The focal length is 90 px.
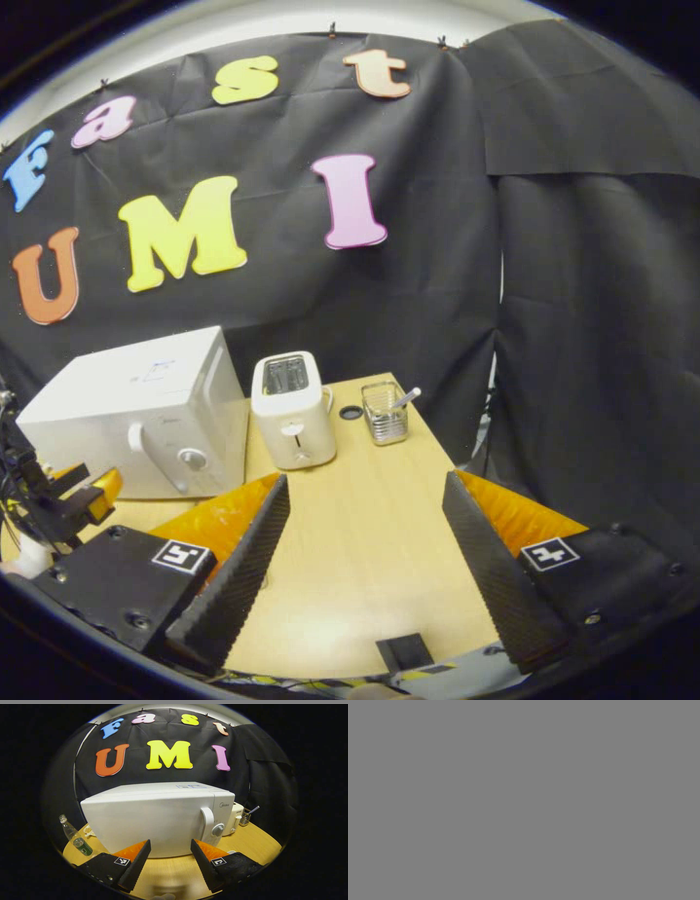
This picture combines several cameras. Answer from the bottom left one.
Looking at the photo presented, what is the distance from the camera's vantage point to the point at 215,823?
7.78 inches

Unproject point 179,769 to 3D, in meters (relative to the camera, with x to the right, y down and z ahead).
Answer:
(0.050, -0.293, 0.611)

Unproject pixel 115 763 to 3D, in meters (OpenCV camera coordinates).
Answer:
(-0.429, -0.338, 0.485)

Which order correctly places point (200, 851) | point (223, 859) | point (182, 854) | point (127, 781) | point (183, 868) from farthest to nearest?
point (127, 781) > point (182, 854) > point (183, 868) > point (200, 851) > point (223, 859)

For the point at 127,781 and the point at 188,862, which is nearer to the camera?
the point at 188,862

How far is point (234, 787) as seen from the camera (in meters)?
0.701

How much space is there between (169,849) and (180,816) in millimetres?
125

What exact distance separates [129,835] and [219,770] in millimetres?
828

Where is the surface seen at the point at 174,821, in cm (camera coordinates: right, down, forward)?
(0.4, 4.3, 17.6)

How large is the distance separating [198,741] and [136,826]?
0.851m

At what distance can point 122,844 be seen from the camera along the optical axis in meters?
0.184

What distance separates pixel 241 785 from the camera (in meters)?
0.691

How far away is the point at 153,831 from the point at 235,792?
88.6 cm

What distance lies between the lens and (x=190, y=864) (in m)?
0.208

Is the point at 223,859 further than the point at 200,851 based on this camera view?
No

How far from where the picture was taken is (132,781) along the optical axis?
560mm

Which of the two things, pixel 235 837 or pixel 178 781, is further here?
pixel 178 781

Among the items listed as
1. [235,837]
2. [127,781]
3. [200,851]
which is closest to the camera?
[200,851]

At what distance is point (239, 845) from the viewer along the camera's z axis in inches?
9.40

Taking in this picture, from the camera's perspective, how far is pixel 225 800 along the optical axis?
0.588 feet

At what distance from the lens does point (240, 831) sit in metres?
0.323

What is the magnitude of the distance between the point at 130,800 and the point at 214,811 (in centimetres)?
18.1

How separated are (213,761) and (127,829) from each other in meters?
0.808
